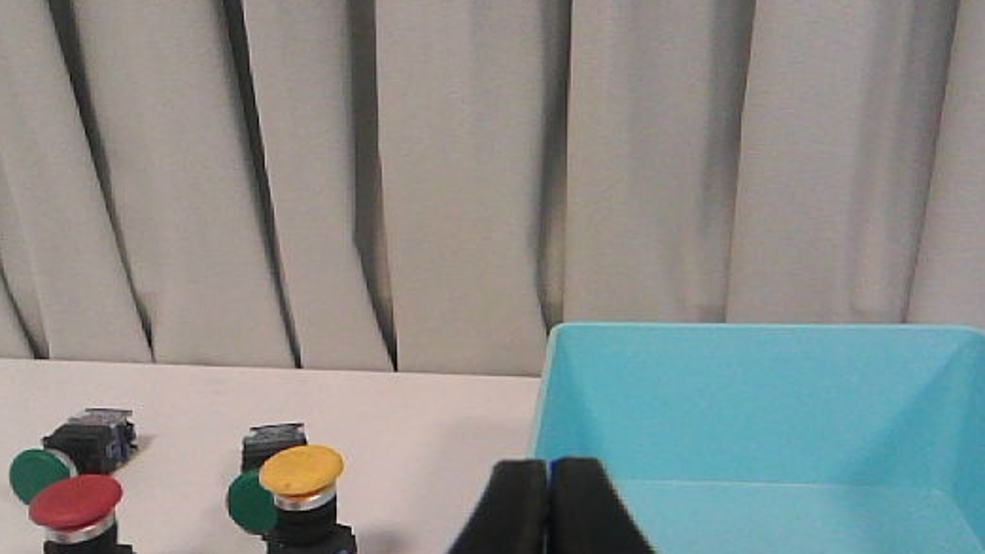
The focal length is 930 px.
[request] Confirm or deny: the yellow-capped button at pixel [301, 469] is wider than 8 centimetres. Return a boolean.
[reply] False
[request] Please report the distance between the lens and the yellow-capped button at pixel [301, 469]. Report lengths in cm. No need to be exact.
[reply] About 44 centimetres.
